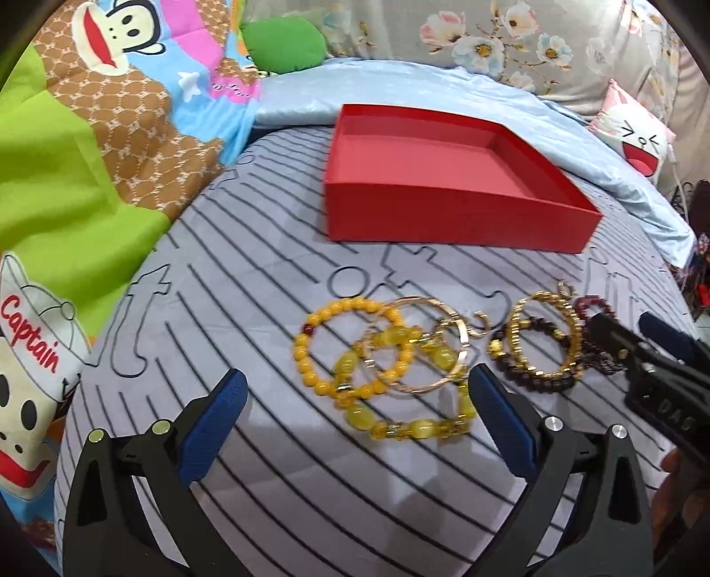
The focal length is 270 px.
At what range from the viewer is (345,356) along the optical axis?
0.441ft

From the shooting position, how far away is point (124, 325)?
0.144 meters

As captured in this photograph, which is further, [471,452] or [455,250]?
[455,250]

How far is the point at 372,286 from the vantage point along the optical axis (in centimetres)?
17.3

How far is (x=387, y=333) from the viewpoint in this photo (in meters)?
0.145

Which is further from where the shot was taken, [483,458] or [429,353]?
[429,353]

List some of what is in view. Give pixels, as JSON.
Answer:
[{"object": "gold bangle", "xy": [462, 355]}, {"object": "yellow bead bracelet", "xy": [302, 351]}, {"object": "yellow oval-stone bracelet", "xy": [417, 428]}, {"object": "cartoon monkey quilt", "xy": [89, 147]}]

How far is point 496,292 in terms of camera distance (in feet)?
0.559

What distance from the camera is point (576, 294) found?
16.8cm

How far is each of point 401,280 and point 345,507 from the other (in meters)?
0.137

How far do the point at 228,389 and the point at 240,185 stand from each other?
8.82 inches

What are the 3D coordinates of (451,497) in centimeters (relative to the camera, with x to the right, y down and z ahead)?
(4.5, 9.8, 9.4)

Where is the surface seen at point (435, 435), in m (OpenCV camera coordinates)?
(0.039, 0.071, 0.115)

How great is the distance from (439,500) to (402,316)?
10.5 cm

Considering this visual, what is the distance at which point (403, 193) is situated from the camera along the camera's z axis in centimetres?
16.2

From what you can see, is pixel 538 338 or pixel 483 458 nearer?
pixel 483 458

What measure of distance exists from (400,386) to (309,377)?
0.046m

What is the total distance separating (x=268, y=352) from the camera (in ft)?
0.466
